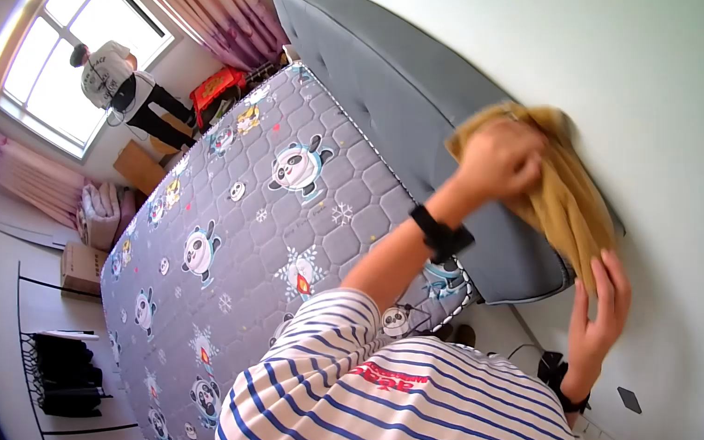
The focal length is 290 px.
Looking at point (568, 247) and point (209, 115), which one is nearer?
point (568, 247)

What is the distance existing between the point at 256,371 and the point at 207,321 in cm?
115.1

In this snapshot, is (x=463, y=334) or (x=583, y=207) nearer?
(x=583, y=207)

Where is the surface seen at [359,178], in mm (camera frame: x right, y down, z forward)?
(28, -152, 1047)

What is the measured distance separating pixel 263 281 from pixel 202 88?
1.94 meters

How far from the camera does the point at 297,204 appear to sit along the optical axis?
1.11m

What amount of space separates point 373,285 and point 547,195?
9.70 inches

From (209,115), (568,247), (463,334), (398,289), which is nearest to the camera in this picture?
(568,247)

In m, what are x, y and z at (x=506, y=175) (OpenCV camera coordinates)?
(0.183, -0.056, 0.305)

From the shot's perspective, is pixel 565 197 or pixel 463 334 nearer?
pixel 565 197

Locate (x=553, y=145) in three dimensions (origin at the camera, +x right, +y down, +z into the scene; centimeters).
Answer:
(27.0, -10.9, 31.1)

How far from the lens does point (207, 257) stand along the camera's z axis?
1.21 m

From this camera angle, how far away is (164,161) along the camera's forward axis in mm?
2538

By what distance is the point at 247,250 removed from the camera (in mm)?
1120

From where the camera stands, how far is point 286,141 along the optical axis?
1230 mm

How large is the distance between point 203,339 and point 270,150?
0.91 meters

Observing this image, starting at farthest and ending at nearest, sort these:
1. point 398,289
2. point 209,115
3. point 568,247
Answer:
point 209,115, point 398,289, point 568,247

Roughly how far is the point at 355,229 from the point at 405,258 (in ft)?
2.08

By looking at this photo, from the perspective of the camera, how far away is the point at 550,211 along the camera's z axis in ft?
0.90

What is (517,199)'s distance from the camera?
31.9 cm

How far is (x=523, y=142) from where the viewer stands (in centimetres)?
29.7

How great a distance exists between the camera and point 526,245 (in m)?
0.35

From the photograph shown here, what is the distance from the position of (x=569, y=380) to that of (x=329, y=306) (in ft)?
1.04
